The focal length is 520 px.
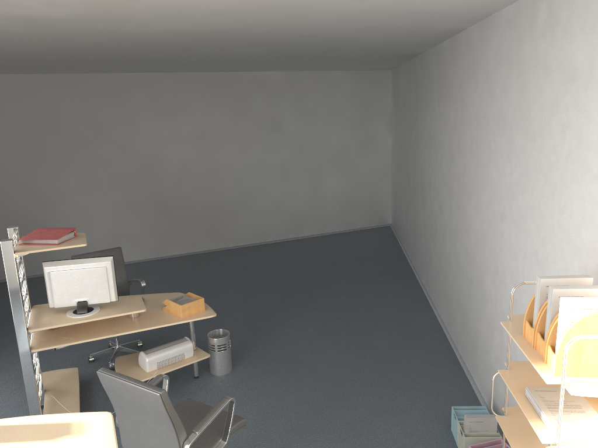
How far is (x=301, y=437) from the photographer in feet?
12.6

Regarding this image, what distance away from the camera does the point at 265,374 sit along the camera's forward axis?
4765 millimetres

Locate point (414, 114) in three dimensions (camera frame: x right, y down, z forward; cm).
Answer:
(162, -154, 729)

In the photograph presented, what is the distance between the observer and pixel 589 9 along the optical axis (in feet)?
7.75

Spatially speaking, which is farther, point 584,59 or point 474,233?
point 474,233

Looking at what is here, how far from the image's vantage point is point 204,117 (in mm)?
8497

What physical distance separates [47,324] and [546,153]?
3578mm

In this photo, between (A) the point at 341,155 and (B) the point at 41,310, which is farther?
(A) the point at 341,155

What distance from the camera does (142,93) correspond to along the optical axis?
805 centimetres

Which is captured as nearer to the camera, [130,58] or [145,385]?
[145,385]

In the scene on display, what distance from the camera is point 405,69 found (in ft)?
26.3

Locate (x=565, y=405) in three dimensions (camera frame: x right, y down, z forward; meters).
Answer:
(1.09, 0.74, 2.12)

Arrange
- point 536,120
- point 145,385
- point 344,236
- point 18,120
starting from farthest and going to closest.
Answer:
point 344,236
point 18,120
point 536,120
point 145,385

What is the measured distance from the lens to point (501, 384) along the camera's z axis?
3747 millimetres

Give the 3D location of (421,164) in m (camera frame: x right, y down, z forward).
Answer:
(1.61, -0.78, 6.82)

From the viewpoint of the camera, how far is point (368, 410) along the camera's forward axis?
4.15 m

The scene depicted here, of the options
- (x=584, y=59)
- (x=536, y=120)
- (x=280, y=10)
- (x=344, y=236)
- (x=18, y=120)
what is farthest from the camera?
(x=344, y=236)

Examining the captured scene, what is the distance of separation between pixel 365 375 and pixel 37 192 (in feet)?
18.8

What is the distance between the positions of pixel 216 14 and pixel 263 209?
5994 mm

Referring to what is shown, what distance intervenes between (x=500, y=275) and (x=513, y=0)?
5.99 ft

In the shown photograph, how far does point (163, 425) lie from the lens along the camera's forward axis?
2.70 meters

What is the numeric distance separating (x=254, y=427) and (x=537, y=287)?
2.62 metres

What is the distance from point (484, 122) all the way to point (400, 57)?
11.0 feet
